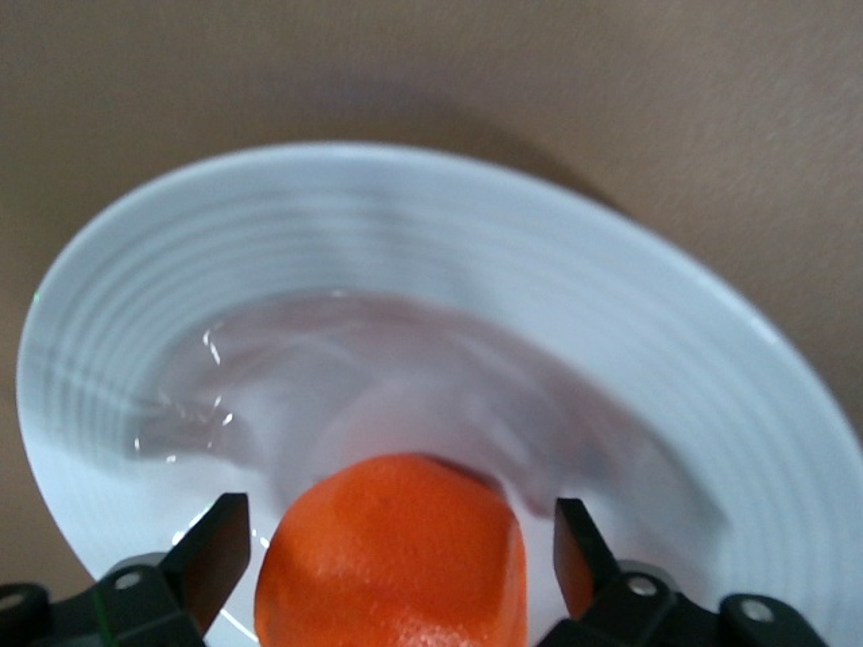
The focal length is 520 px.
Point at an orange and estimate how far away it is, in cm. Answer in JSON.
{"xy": [391, 553], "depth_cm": 12.0}
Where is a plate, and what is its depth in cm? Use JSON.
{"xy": [445, 256], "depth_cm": 10.7}
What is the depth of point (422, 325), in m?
0.129
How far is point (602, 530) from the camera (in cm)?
14.2
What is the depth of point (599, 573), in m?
0.114
